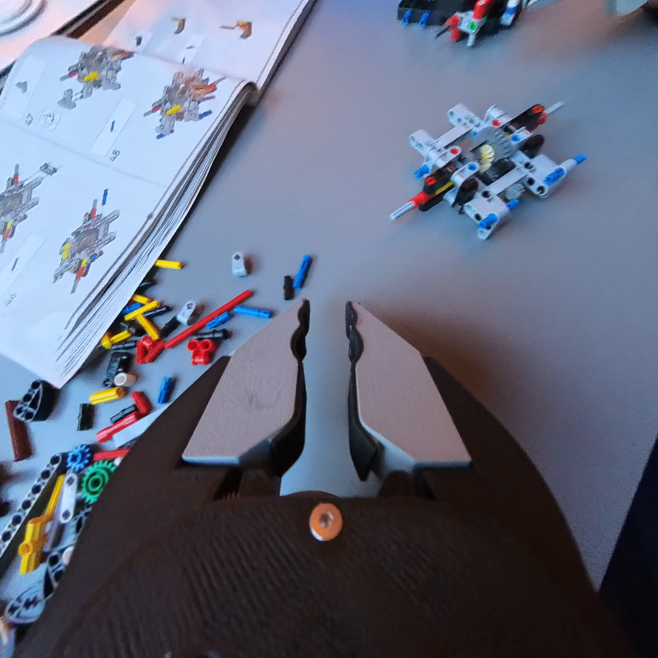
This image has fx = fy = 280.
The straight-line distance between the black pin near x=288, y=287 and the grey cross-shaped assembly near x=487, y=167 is 14.9 centimetres.
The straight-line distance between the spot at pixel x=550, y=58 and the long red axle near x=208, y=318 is 32.6 centimetres.
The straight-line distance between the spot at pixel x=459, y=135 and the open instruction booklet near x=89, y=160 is 28.2 centimetres.
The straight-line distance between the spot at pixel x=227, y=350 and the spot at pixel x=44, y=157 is 23.4 centimetres.
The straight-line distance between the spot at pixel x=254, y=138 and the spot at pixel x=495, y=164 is 18.1 centimetres.
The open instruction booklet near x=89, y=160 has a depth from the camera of 22.2 centimetres.
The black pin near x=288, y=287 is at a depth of 17.6 centimetres.
